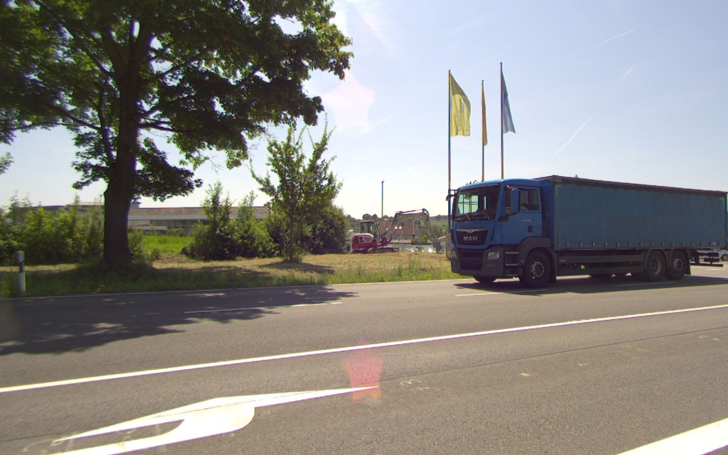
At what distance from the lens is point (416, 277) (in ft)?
49.7

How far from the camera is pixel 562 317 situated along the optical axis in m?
7.37

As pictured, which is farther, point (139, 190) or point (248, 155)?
point (248, 155)

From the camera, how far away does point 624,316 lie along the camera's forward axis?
7.58 m

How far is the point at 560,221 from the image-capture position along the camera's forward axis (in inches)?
527

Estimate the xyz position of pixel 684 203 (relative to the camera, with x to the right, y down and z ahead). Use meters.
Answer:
(11.48, -0.83, 16.10)

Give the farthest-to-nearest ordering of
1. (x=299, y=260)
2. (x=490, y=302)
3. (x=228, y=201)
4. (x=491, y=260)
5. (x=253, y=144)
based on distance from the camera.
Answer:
1. (x=228, y=201)
2. (x=299, y=260)
3. (x=253, y=144)
4. (x=491, y=260)
5. (x=490, y=302)

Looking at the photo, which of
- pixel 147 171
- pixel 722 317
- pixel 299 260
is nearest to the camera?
pixel 722 317

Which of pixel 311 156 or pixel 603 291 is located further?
pixel 311 156

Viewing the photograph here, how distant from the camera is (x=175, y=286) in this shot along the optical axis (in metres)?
12.4

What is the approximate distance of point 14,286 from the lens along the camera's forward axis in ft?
35.6

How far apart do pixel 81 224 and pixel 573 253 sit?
23.1 m

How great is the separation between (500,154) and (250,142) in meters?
15.4

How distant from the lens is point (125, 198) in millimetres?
14787

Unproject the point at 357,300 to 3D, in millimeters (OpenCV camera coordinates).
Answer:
(-128, 1436, 9361)

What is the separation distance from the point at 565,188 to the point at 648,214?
4121 mm

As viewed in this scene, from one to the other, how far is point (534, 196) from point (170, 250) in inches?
881

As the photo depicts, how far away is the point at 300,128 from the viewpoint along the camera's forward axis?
2122cm

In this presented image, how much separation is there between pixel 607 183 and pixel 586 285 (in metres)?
3.77

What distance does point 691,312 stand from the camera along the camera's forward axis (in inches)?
313

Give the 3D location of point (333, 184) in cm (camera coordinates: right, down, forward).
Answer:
(-131, -177, 1986)

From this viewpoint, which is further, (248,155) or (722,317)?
(248,155)

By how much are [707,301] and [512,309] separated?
14.6 ft
